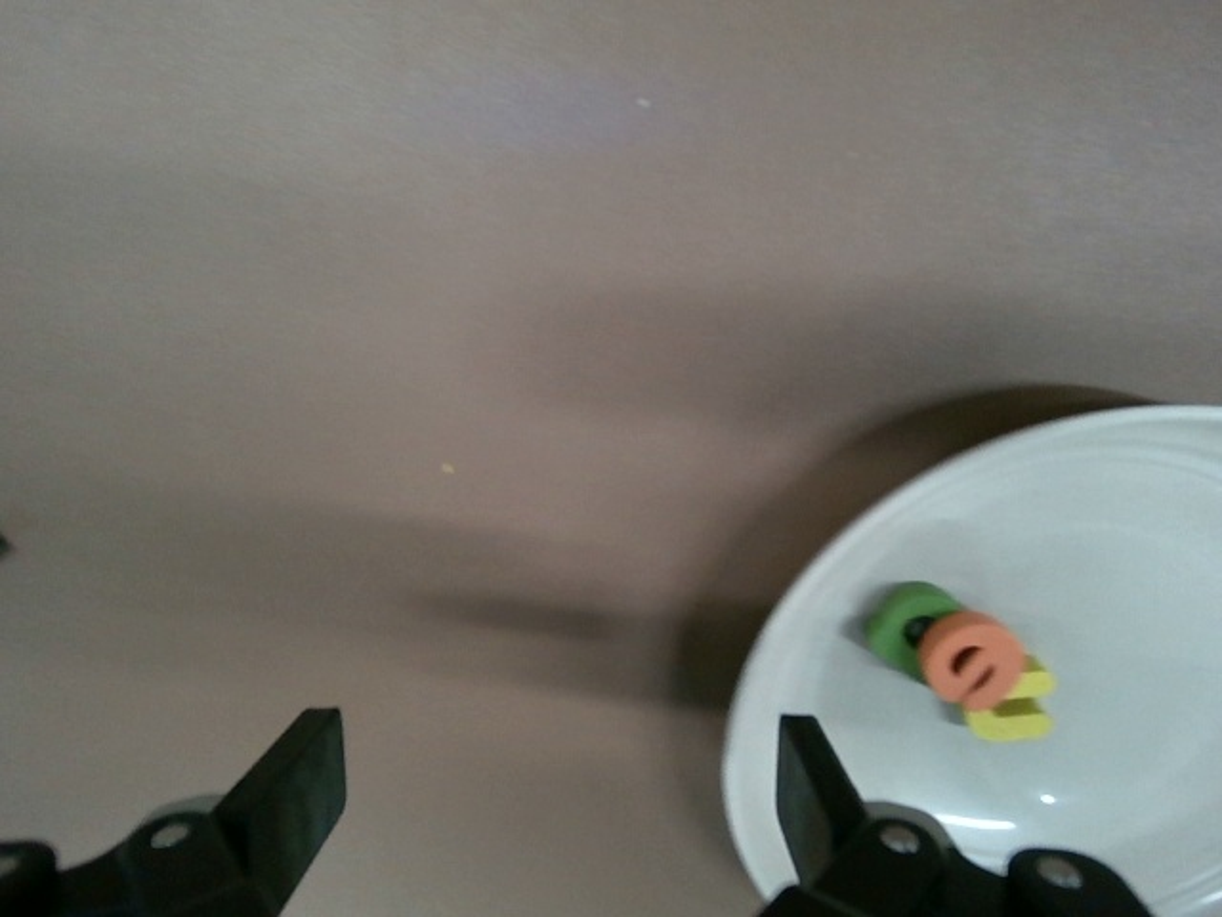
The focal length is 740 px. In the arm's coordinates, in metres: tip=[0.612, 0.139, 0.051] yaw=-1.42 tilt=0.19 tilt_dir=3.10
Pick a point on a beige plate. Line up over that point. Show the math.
Beige plate: pixel (1127, 499)
Where the gripper would land: (583, 611)
Offset right in the image ≈ 0.144 m
Offset up in the image ≈ 0.037 m
Image right, in the arm's axes = (cos(yaw), sin(yaw)) = (cos(-1.42), sin(-1.42)) = (0.150, -0.989)
Image up, in the arm's axes = (-sin(yaw), cos(yaw)) = (0.989, 0.150)
Move = offset right · image right + offset up · image up = 0.144 · (0.150, -0.989) + 0.037 · (0.989, 0.150) = (0.058, -0.137) m
Goal = tip + move = (0.612, 0.139) + (0.058, -0.137) = (0.670, 0.002) m
Length of the move = √(0.058² + (-0.137)²) = 0.149 m
Already lined up (within 0.02 m)? 0.149 ≥ 0.02, so no
